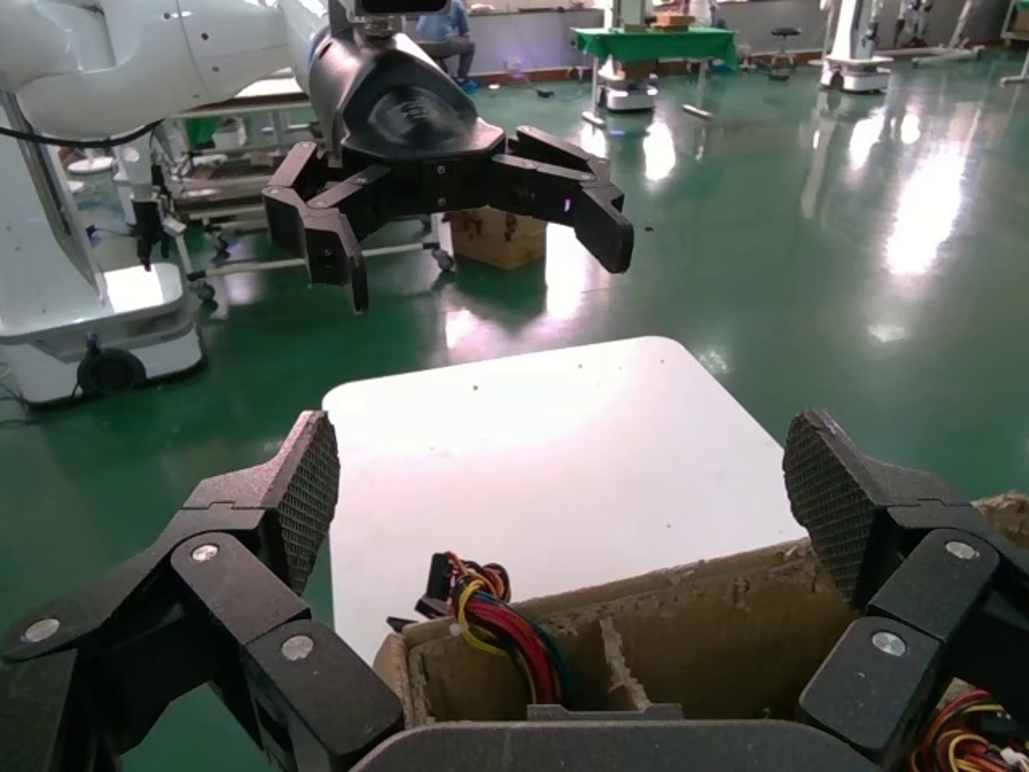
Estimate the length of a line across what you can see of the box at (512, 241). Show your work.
Real size ≈ 47.4 cm
Opposite edges: (453, 227), (545, 249)
Size in the image = √((545 − 453)² + (249 − 227)²) = 95 px
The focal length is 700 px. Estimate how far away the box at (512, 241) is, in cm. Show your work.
Distance = focal length × real size ÷ size in the image = 700 × 47.4 ÷ 95 = 349.3 cm
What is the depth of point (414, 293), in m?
3.02
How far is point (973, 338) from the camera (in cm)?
250.8
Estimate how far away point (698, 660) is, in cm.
42.4
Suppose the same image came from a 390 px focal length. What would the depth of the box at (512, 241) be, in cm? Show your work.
Distance = focal length × real size ÷ size in the image = 390 × 47.4 ÷ 95 = 194.6 cm
